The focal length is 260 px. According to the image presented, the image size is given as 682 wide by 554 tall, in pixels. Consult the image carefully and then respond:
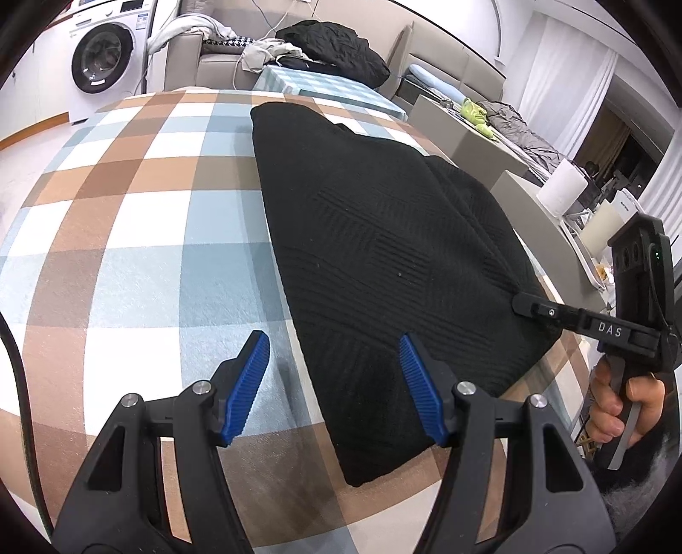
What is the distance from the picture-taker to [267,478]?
0.106 meters

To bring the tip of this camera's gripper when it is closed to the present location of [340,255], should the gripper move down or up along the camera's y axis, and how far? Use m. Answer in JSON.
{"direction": "up", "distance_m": 0.046}

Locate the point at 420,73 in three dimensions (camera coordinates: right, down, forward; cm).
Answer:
(90.4, -207.7, 208.0)

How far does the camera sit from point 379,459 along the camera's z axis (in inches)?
4.71

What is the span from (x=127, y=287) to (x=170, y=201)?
9.7 cm

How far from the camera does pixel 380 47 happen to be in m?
2.042

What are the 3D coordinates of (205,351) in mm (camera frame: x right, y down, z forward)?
(-78, 49, 141)

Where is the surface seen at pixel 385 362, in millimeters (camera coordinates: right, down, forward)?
(32, 56, 152)

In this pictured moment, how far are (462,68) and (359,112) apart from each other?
3.128m

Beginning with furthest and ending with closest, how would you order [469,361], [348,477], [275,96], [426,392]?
[275,96], [469,361], [348,477], [426,392]

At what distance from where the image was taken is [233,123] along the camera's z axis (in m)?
0.331

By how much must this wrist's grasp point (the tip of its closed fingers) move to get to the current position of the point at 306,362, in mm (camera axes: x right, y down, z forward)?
(-16, 19, 18)

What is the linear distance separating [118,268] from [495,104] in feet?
11.129

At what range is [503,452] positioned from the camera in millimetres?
144

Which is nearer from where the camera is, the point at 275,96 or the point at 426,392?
the point at 426,392

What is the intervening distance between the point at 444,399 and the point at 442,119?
1132 millimetres

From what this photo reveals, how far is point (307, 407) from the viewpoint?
0.465ft

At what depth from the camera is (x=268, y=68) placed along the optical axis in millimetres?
1145

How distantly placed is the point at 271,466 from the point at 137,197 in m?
0.247

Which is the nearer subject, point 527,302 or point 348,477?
point 348,477

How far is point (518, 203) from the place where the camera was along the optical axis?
51.3 centimetres

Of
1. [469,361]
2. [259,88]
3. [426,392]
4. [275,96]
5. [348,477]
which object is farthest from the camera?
[259,88]

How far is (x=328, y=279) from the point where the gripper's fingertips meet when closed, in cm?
5.5

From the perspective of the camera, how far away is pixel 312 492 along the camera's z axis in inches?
4.22

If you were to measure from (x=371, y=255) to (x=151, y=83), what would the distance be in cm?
192.6

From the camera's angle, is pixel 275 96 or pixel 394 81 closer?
pixel 275 96

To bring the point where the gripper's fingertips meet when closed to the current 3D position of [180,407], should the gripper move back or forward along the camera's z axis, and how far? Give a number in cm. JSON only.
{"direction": "back", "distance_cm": 6.9}
